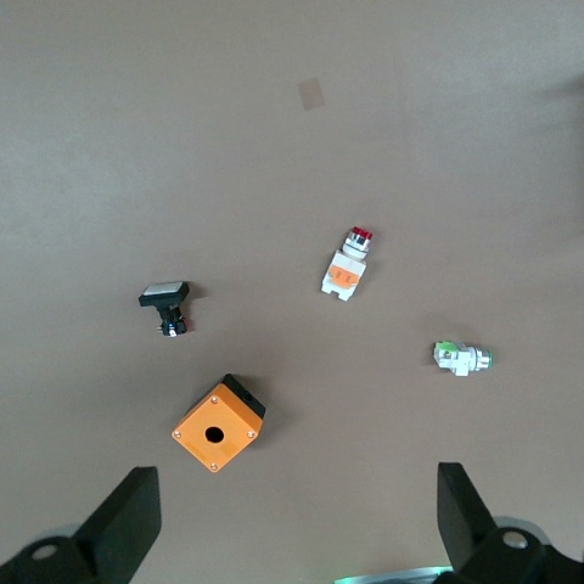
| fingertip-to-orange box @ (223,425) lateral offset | left: 4.5 inches |
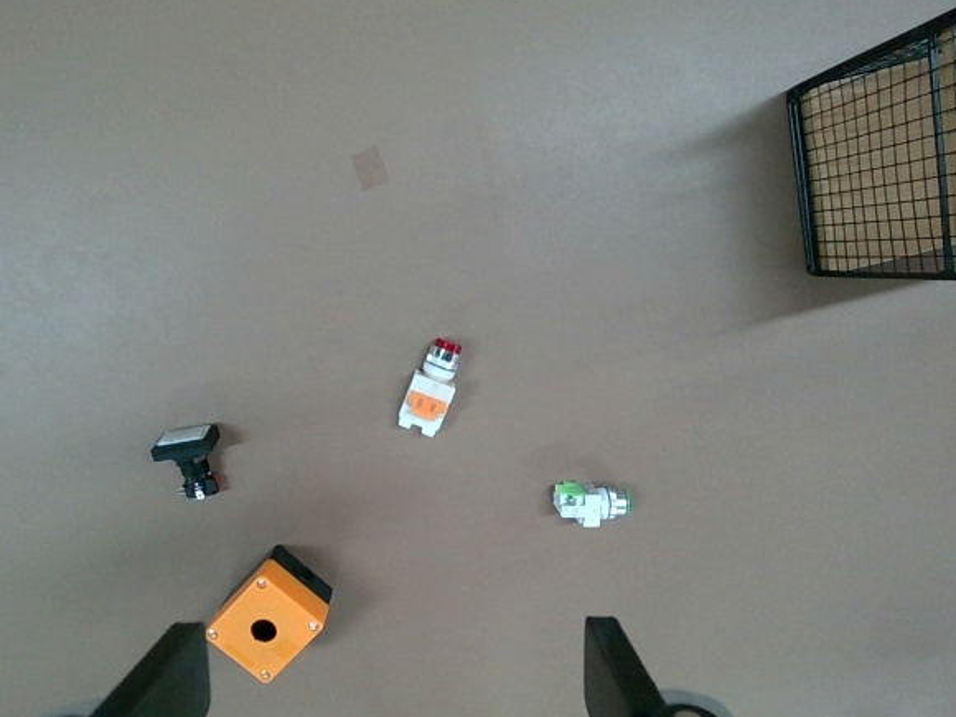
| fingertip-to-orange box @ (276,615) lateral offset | left: 5.1 inches |
